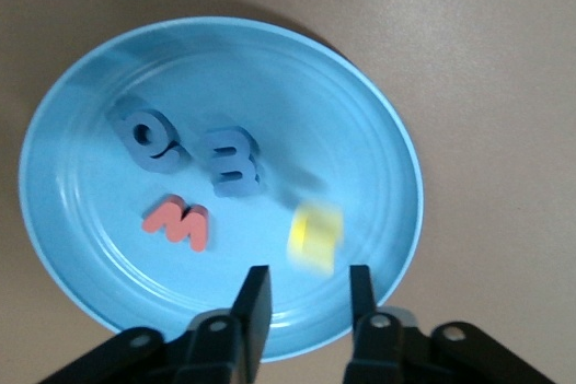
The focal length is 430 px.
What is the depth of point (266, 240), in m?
0.24
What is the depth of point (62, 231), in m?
0.22
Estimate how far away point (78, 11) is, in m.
0.20
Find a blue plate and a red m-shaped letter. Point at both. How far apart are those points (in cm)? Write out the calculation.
Blue plate: pixel (331, 141), depth ≈ 21.8 cm
Red m-shaped letter: pixel (193, 225), depth ≈ 22.5 cm
Gap across the image ≈ 8.6 cm
Depth gap = 22.5 − 21.8 = 0.7 cm
Distance = √(gap across the image² + depth gap²) = √(8.6² + 0.7²) = 8.6 cm
